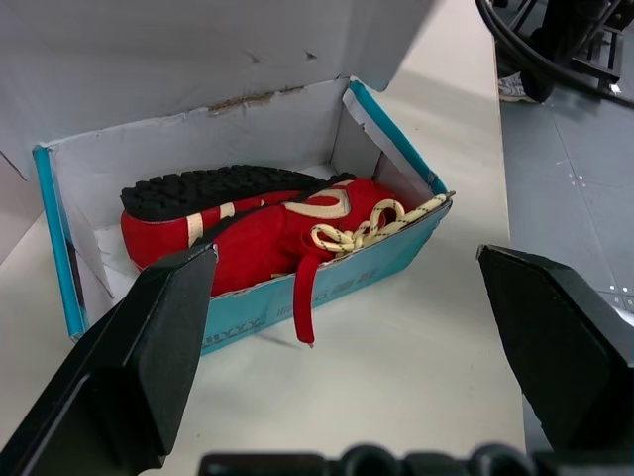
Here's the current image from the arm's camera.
Depth reading at the shoes seen at [287, 228]? -> Around 8.2 in
The spot at [529, 268] is less than 2 in from camera, true? True or false? -> False
Farther one, the spot at [486, 218] or the spot at [413, 214]? -> The spot at [486, 218]
How much distance separates the camera from the spot at [176, 134]? -> Around 9.2 in
Depth estimate for the spot at [248, 377], please. -> Around 9.1 in
Is the spot at [391, 155] at less than 5 in from the camera? True or false? -> False
Determine whether the spot at [373, 153] is positioned at a distance of less than 5 in from the camera. True or false? -> False
Estimate how far the shoes seen at [287, 228] lies from the spot at [373, 153] in the physical scene. -> Around 3.5 in
